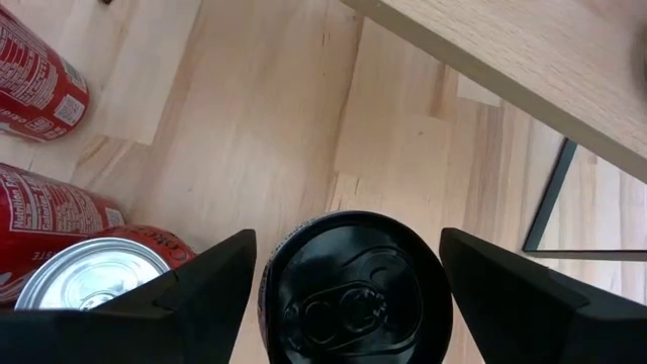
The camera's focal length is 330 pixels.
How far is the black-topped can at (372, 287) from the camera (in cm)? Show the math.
Physical size ≈ 5.7 cm
Opposite edges: (261, 287), (448, 287)
Apparent size = 448 - 261 = 187 px
Distance = focal length · physical size / apparent size = 330 · 5.7 / 187 = 10.1 cm
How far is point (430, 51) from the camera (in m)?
0.137
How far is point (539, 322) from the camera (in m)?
0.065
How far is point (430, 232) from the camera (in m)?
0.261
